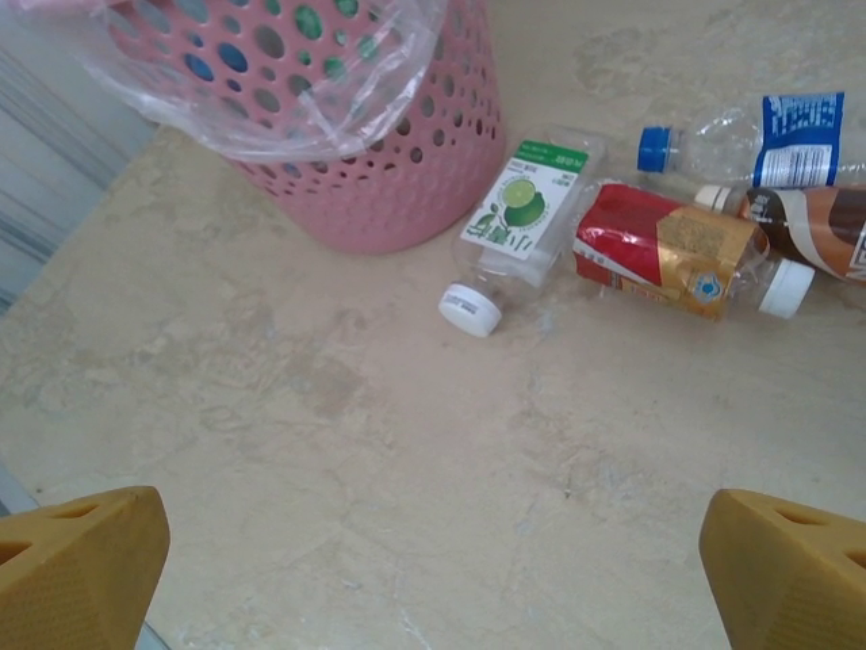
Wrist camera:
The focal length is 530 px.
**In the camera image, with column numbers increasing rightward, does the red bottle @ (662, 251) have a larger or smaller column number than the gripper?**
larger

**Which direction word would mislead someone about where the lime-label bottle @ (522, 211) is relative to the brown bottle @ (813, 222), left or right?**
right

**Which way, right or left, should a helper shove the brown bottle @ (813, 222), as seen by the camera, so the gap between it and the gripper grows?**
right

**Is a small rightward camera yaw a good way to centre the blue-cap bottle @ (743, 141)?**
yes

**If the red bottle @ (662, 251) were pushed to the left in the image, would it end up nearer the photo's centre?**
yes

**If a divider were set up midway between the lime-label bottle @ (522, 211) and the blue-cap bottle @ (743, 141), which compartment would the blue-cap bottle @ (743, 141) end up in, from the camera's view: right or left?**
right

